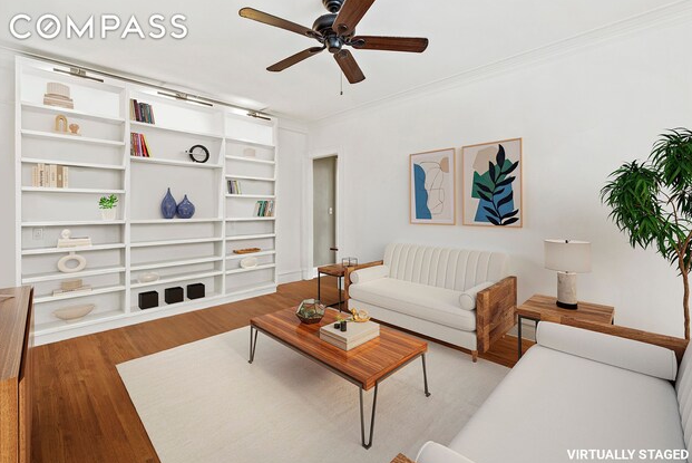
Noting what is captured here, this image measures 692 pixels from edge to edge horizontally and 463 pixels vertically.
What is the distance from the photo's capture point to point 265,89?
3.98 meters

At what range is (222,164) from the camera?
427 cm

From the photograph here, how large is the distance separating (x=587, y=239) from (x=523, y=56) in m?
1.86

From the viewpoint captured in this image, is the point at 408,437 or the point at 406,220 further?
the point at 406,220

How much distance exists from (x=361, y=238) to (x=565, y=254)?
278 centimetres

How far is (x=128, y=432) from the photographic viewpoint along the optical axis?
5.98ft

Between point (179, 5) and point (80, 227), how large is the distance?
2.56 meters

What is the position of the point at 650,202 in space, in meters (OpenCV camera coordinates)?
(1.96, -0.19, 2.02)

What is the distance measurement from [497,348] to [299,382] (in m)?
1.87

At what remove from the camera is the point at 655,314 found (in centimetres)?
254

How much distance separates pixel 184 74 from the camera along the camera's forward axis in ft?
11.5

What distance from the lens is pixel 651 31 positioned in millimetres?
2517

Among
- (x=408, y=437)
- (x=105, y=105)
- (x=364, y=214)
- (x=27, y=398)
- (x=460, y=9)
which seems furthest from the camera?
(x=364, y=214)

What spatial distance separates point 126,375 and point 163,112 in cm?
319

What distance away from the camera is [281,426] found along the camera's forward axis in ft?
6.15

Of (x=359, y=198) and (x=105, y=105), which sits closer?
(x=105, y=105)

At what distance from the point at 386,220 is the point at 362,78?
222cm

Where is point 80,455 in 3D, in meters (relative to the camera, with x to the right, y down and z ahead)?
(-1.41, 1.19, 1.64)

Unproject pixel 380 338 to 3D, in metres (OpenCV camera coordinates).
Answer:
(0.24, 0.74, 2.17)

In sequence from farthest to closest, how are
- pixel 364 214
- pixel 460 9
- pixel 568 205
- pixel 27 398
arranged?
pixel 364 214 > pixel 568 205 > pixel 460 9 > pixel 27 398

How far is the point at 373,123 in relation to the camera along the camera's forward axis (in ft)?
14.8

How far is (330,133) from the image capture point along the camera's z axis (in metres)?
5.21
